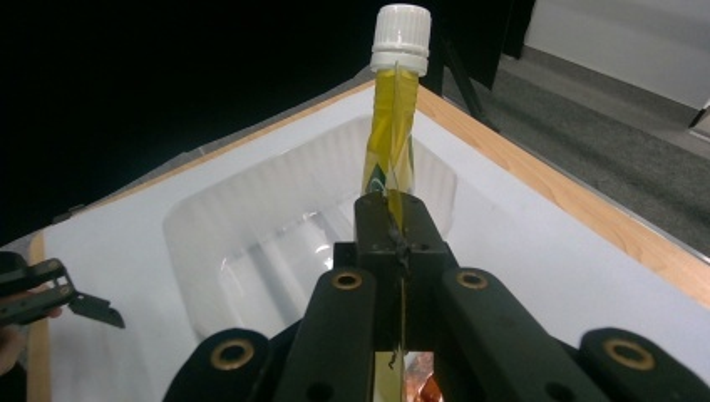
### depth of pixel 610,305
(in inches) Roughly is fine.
12 inches

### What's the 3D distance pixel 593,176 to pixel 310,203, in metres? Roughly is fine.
1.25 metres

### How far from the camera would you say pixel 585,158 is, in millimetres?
1337 millimetres

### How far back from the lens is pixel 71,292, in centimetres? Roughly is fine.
27 centimetres

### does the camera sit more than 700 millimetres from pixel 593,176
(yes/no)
yes

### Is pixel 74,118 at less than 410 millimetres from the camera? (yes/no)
no

